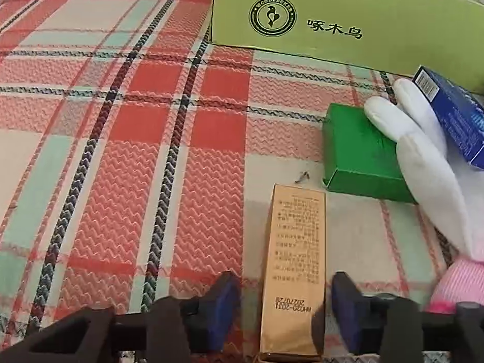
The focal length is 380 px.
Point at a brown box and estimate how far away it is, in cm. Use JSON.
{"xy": [290, 335], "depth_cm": 12.1}
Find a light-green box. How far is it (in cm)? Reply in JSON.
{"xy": [408, 12], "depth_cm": 27.1}
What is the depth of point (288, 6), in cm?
26.9
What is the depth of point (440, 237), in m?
0.21
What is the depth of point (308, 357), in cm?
11.7
